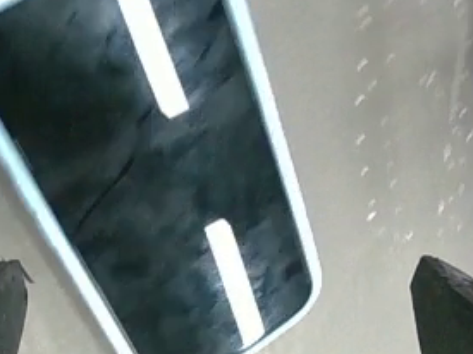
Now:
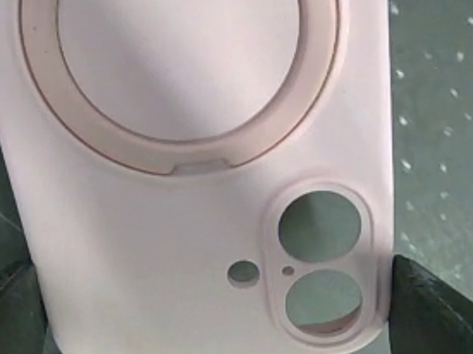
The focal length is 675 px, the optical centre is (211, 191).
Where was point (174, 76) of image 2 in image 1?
out of view
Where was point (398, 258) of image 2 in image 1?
on the gripper
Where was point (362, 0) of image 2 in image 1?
out of view
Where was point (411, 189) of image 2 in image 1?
out of view
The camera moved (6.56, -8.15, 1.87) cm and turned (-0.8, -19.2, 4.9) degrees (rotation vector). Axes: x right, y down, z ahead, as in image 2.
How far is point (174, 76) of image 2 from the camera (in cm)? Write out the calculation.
Match in image 1: out of view, so can't triangulate
Depth ≈ 12.2 cm
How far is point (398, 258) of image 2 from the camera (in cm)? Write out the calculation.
Match in image 1: it moves with the camera, so can't triangulate
Depth ≈ 14.4 cm
